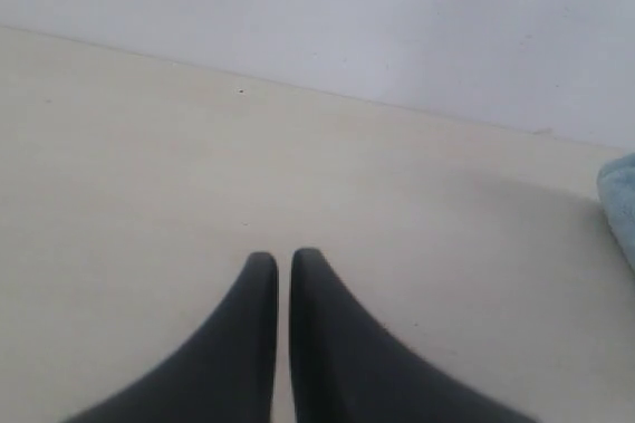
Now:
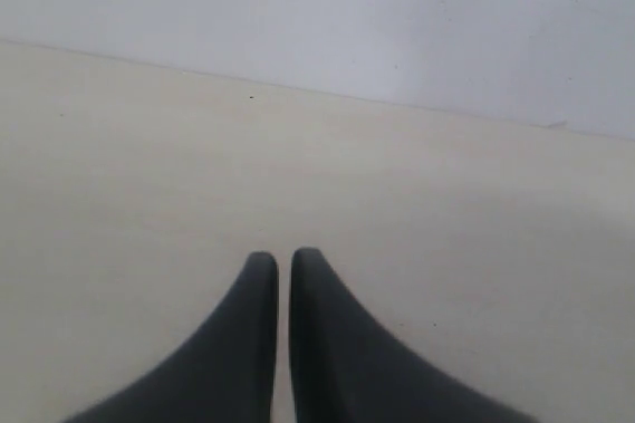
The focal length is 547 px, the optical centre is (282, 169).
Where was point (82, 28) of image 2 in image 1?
[73, 15]
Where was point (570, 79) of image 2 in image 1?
[560, 87]
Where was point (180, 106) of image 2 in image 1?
[171, 98]
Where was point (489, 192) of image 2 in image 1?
[477, 196]
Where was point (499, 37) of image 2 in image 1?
[492, 42]
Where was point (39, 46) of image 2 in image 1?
[28, 31]
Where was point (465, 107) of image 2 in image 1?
[456, 111]
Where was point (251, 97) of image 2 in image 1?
[243, 92]
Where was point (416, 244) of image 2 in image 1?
[405, 246]
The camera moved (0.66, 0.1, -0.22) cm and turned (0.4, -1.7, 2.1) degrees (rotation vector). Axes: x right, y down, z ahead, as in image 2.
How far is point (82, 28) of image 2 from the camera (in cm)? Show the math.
Match in image 1: (73, 15)
Lens distortion: small
Corrected for the turn = (73, 15) rotated by (-0.4, 1.7, -2.1) degrees = (86, 28)
Disparity in x = 86 - 82 = 4 px, too small to triangulate
Depth ≈ 66.9 cm
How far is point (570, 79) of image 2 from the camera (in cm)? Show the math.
Match in image 1: (560, 87)
Lens distortion: small
Corrected for the turn = (560, 87) rotated by (-0.4, 1.7, -2.1) degrees = (577, 79)
Disparity in x = 577 - 570 = 7 px, too small to triangulate
Depth ≈ 66.3 cm
